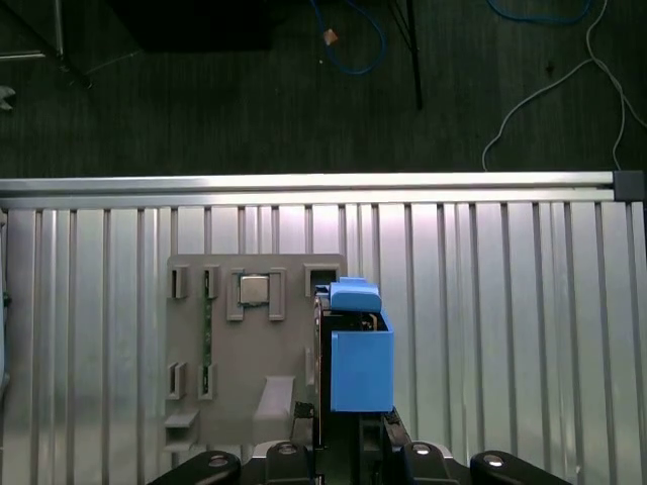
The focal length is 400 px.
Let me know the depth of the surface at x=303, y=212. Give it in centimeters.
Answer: approx. 47.3 cm
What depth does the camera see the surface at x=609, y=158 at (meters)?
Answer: approx. 1.342 m
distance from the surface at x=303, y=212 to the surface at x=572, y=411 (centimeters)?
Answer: approx. 39.7 cm
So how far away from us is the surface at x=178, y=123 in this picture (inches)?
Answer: approx. 50.2 in
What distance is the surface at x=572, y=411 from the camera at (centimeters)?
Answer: approx. 47.0 cm
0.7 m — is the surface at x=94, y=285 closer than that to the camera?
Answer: yes
